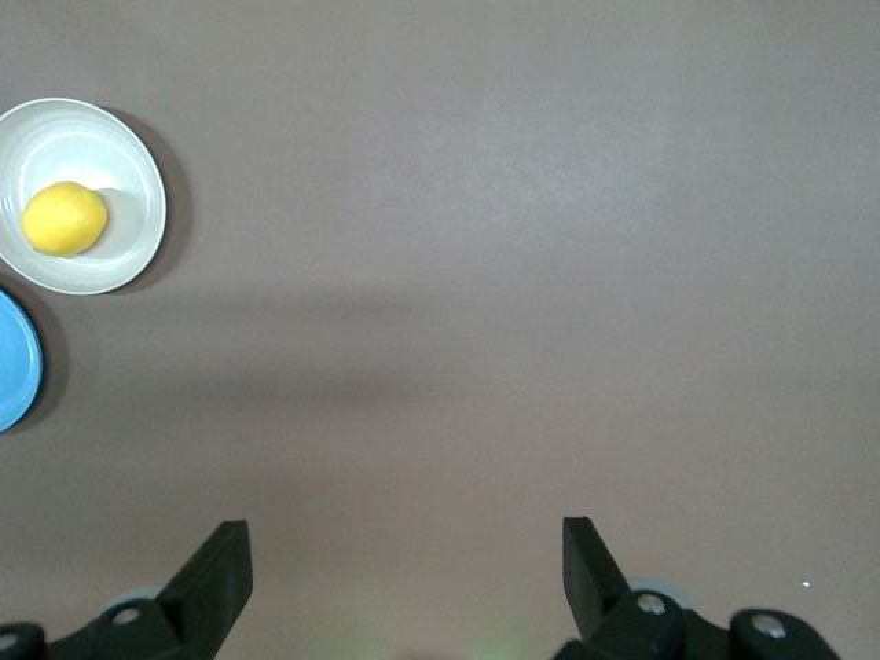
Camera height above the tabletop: 59 centimeters
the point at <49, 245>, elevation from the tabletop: 6 centimeters
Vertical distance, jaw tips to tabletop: 44 centimeters
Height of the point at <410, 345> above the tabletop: 0 centimeters
